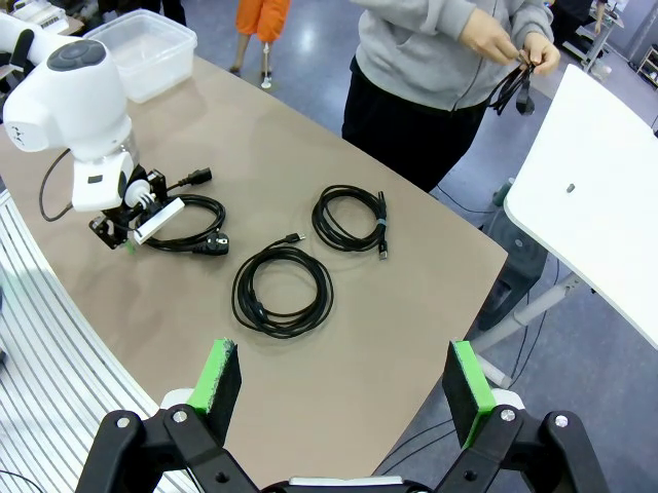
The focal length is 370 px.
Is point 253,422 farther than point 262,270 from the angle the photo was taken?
No

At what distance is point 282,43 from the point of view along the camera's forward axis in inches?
97.71

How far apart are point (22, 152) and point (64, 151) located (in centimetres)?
14.4

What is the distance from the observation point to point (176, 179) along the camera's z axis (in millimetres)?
655

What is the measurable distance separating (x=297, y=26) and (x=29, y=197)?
273.7cm

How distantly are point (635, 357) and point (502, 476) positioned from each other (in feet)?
3.71

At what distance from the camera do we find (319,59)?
2.42m

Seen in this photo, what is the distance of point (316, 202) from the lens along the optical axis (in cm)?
66.2

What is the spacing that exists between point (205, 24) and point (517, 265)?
2999mm

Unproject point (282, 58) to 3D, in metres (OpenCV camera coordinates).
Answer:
(-0.336, -1.392, 2.371)

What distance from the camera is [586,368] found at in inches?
58.92

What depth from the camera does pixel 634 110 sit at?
308.3 centimetres

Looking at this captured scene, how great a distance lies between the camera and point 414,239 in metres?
0.65

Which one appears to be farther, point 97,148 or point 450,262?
point 450,262

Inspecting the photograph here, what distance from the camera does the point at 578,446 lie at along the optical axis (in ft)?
0.24

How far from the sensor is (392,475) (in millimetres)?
1253

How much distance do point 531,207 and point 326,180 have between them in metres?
0.46

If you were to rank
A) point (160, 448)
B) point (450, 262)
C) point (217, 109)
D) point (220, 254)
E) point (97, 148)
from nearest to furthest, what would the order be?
1. point (160, 448)
2. point (97, 148)
3. point (220, 254)
4. point (450, 262)
5. point (217, 109)

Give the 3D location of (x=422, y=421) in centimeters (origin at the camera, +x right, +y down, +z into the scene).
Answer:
(37.6, 68.0, 138.2)

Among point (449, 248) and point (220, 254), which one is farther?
point (449, 248)

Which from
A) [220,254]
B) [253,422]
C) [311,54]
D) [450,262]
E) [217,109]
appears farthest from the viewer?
[311,54]

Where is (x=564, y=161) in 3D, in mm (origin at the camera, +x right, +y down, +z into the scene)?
(646, -255, 858)

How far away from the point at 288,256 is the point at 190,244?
0.16m
